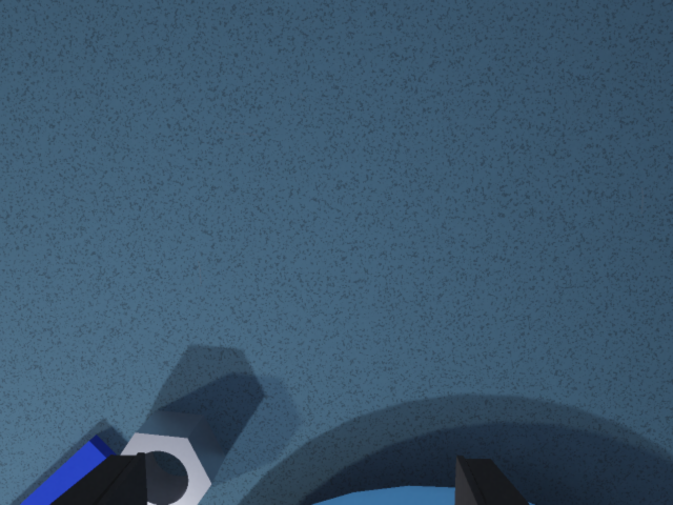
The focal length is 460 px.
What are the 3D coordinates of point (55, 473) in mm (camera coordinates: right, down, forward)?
(-130, 102, 211)

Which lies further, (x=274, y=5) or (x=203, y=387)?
(x=203, y=387)

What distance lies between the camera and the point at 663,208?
0.19 meters

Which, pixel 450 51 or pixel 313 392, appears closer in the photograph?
pixel 450 51

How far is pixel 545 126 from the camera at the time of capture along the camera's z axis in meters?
0.19

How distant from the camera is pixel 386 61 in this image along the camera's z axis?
0.19 metres

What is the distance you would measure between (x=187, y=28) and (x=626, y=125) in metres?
0.18

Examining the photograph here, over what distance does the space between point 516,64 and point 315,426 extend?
176 millimetres

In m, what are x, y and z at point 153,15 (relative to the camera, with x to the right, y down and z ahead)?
(-0.076, -0.098, 0.189)

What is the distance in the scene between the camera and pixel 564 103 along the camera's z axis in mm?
185

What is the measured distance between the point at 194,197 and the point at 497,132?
0.13 m

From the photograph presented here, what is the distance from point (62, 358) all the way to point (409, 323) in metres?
0.16

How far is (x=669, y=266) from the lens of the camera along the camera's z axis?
19.1cm

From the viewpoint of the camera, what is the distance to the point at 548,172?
0.19 meters

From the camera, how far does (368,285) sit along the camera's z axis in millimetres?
199

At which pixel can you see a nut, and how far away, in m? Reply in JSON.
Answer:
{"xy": [184, 444], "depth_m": 0.190}

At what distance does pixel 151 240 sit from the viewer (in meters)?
0.20
